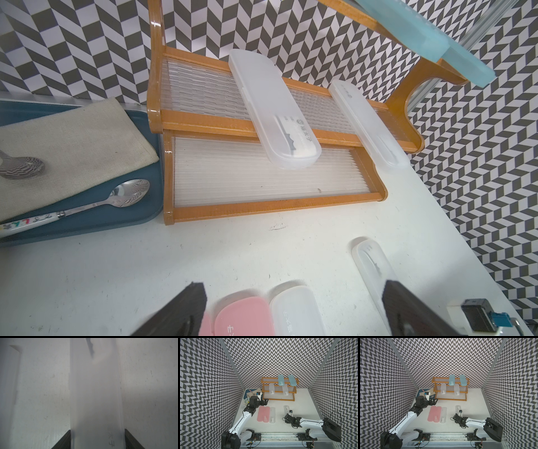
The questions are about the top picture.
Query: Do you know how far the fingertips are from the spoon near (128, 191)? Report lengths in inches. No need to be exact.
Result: That's about 12 in.
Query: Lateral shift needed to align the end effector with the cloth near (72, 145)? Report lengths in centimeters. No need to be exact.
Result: For the cloth near (72, 145): 32 cm to the left.
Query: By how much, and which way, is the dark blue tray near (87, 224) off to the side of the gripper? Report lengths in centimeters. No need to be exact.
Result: About 26 cm to the left, I think.
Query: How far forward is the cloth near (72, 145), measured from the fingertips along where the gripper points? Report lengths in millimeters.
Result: It's 214 mm.
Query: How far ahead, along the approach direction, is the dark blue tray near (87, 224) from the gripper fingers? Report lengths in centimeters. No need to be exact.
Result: Still 14 cm.
